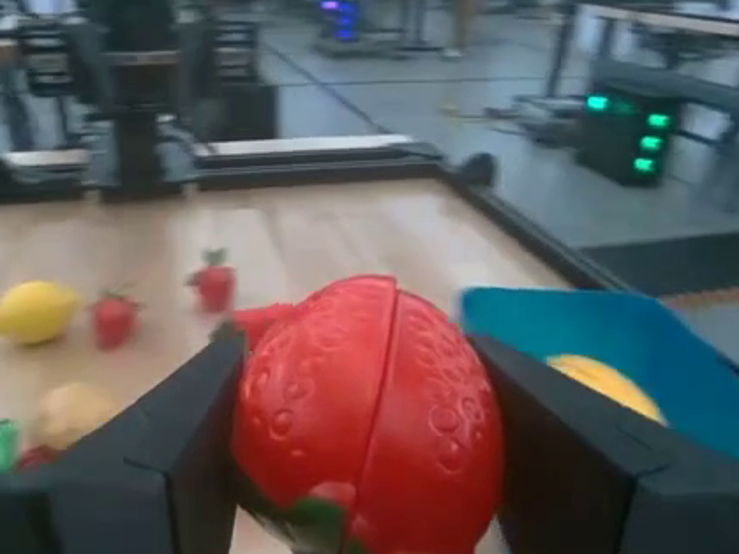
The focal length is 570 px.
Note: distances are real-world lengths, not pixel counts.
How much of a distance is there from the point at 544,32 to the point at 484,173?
4666mm

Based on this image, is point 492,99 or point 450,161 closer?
point 450,161

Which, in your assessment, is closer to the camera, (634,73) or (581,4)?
(634,73)

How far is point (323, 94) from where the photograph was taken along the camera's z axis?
439.4cm

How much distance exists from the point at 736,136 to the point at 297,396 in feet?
12.95

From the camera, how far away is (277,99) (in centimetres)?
263.8

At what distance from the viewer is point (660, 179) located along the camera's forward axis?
3503 millimetres

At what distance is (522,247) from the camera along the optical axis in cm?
58.9

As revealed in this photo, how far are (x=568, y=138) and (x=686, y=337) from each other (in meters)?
3.91

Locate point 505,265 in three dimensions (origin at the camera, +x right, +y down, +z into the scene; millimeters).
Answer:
(124, -11, 556)

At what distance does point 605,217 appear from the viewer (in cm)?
299.1

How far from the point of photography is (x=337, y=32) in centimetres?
505.2

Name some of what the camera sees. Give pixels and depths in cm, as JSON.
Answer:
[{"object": "red strawberry", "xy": [367, 424], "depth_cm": 7.3}]

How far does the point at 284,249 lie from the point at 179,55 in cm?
19.7

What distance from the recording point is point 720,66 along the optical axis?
3444 millimetres

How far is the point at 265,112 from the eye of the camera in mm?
2601

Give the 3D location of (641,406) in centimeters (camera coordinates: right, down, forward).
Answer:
(14.9, 7.2, 33.9)

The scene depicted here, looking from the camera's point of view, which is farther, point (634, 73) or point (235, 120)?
point (634, 73)
